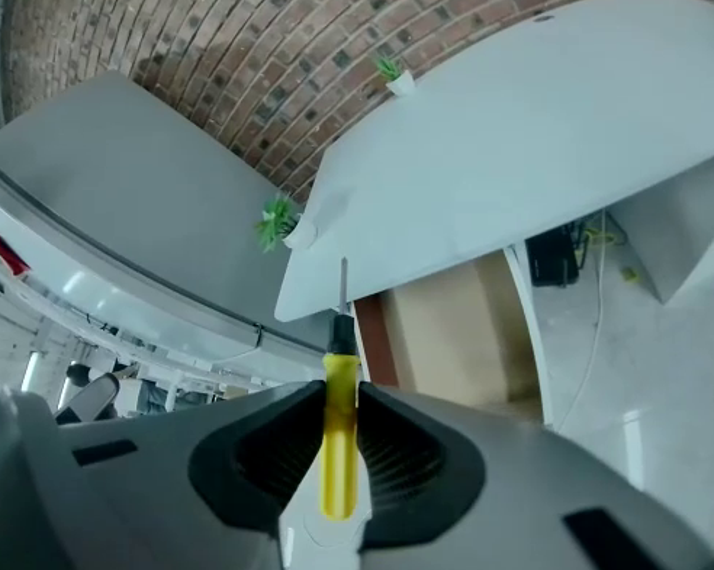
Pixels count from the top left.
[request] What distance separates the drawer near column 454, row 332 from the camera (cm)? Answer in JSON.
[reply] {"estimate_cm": 40.1}
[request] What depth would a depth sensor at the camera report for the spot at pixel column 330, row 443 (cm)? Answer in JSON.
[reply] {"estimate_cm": 10.3}
